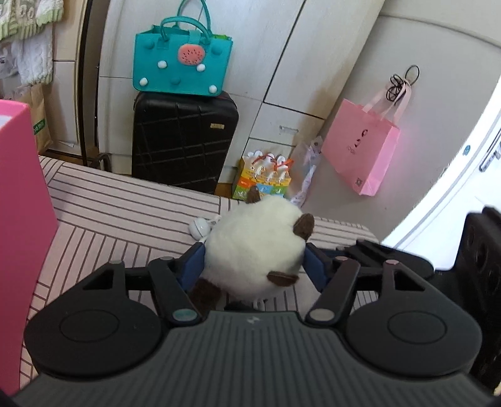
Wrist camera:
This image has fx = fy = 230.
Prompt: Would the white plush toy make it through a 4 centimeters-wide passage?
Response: nope

